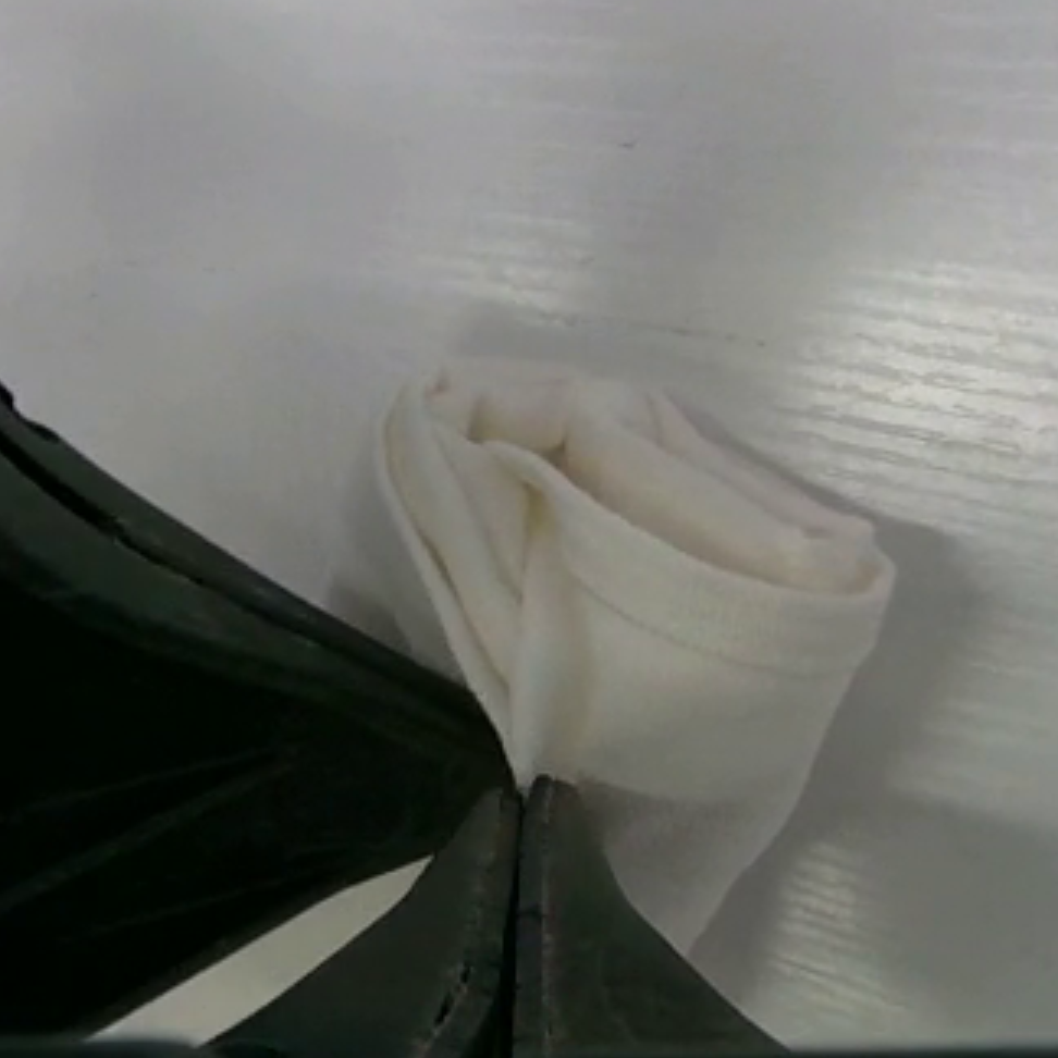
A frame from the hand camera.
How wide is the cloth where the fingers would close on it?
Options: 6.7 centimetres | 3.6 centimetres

6.7 centimetres

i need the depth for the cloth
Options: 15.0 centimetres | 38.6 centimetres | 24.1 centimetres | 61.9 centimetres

15.0 centimetres

